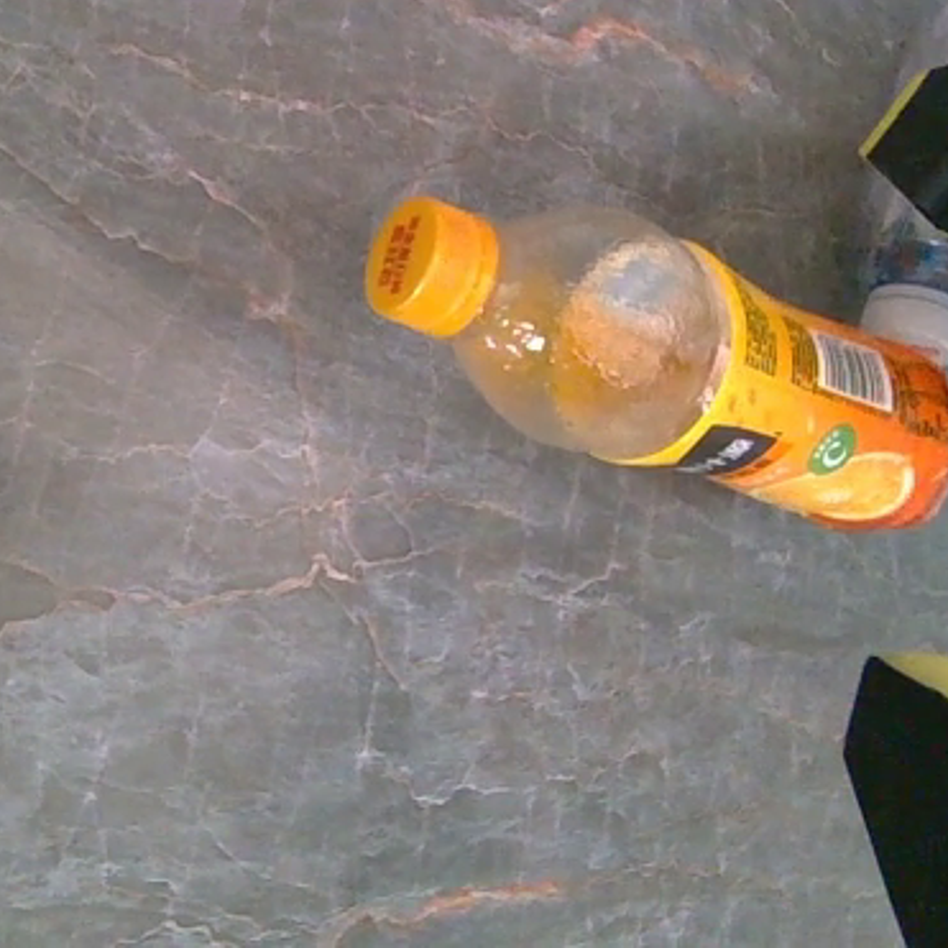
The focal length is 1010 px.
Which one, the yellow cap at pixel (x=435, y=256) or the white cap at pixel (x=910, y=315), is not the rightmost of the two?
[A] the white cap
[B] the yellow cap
B
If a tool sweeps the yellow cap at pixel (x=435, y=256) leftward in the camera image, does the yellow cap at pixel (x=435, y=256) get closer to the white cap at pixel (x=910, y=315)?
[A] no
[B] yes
A
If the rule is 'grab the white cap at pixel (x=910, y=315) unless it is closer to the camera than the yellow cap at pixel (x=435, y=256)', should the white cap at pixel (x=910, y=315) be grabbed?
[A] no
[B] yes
B
